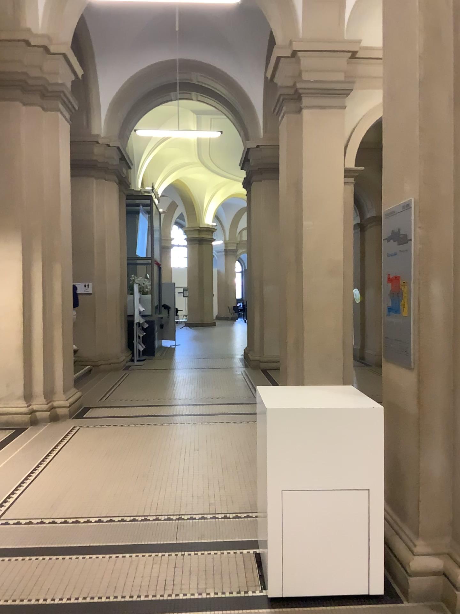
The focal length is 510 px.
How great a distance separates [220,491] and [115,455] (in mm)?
1253

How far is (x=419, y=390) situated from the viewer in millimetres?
2689

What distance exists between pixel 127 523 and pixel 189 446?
4.95 feet

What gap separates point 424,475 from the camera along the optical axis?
2670mm

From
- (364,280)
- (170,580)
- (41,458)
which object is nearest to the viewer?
(170,580)

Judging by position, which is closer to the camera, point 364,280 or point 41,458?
point 364,280

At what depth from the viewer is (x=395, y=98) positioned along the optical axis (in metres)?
2.94

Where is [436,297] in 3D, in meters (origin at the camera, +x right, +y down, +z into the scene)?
(1.04, -0.01, 2.56)

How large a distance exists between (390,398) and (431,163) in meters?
1.36

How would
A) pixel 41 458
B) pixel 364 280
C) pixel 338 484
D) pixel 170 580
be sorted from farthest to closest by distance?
pixel 41 458
pixel 364 280
pixel 170 580
pixel 338 484

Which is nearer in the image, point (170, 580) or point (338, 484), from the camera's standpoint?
point (338, 484)

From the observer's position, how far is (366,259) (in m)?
3.29

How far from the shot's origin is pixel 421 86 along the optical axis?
2701 millimetres

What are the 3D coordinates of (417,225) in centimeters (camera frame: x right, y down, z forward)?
(98, -39, 266)

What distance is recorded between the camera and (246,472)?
4.36 m

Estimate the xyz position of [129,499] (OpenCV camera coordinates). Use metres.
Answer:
(-0.76, 1.51, 3.89)

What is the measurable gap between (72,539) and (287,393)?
5.73ft

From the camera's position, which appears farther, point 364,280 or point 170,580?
point 364,280

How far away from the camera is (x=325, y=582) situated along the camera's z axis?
8.56ft

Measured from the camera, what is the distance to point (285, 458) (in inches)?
101

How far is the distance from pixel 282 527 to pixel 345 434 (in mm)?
572

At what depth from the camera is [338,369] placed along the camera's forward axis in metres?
3.19

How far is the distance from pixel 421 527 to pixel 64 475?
291cm
